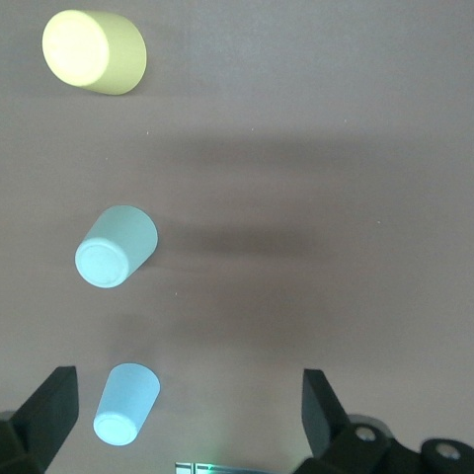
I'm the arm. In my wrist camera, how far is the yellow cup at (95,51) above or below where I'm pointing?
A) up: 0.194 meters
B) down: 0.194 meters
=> A
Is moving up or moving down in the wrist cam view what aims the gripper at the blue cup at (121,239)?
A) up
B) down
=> A
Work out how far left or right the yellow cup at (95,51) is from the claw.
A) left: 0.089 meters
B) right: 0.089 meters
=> A
